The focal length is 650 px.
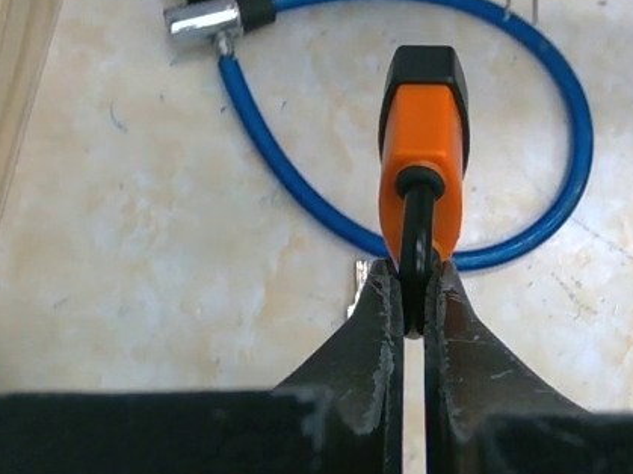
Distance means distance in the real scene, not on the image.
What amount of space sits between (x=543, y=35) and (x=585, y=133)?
0.225 feet

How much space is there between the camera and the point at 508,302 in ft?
1.133

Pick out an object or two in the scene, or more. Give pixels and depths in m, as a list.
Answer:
- orange lock [420, 142]: 0.142 m

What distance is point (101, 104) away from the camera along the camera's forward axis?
0.386 meters

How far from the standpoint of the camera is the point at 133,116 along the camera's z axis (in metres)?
0.384

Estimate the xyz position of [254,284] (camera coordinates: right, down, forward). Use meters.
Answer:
(-0.031, 0.024, 0.354)

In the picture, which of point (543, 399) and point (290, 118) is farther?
point (290, 118)

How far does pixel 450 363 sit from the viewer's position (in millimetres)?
88

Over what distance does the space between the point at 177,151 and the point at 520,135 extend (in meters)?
0.197

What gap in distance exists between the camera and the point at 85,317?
0.354 m

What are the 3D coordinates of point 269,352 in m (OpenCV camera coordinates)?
(-0.022, 0.058, 0.345)

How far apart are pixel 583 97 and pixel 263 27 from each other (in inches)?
7.75

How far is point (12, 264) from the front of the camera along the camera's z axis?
0.363 metres

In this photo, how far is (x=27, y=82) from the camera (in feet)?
1.248

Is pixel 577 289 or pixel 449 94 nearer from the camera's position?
pixel 449 94

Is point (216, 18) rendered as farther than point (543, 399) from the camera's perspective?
Yes

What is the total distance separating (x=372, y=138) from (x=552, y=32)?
0.137m

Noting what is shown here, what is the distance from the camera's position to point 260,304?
0.351 metres
